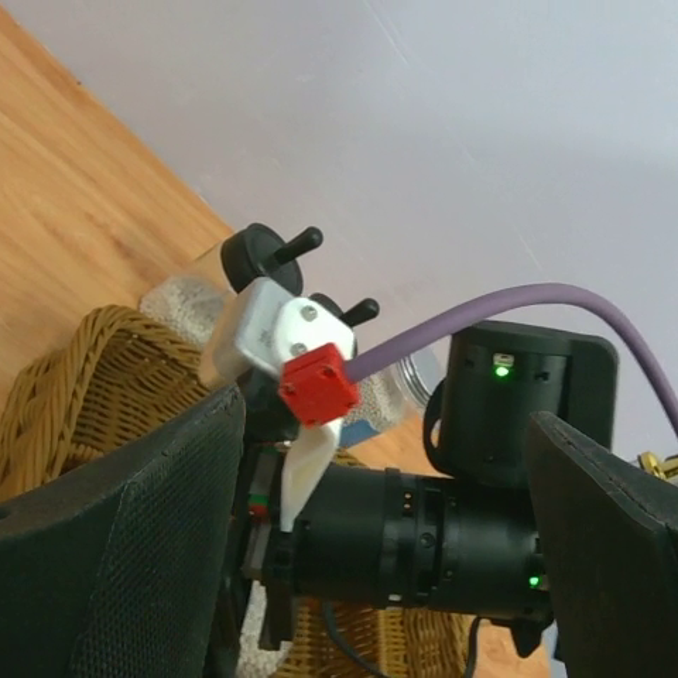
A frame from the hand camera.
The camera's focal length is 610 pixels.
Report fingertip-to-lid at (259, 254) range.
Roughly 11.8 inches
I want to know the distance between the gripper fingertips and the wicker basket at (109, 387).
Roughly 11.8 inches
